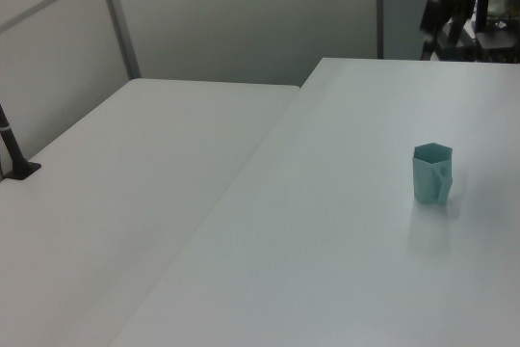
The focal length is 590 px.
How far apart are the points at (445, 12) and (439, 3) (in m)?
0.042
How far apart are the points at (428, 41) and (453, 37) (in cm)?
10.0
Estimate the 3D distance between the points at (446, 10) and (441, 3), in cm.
3.5
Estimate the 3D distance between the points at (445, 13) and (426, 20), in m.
0.041
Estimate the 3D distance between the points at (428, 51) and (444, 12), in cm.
7.5
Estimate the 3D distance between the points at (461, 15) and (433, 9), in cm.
9.9
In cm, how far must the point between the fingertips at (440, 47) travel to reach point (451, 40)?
4.3
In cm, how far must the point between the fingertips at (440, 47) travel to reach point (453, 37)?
4.4
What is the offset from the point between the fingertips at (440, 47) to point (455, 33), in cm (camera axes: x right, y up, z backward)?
3.4, 3.2, -1.2
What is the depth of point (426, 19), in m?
1.074
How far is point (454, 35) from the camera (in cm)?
116.7
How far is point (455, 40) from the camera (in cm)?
116.8
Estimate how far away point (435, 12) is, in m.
1.052
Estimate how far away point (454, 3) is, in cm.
107.8
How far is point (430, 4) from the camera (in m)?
1.055
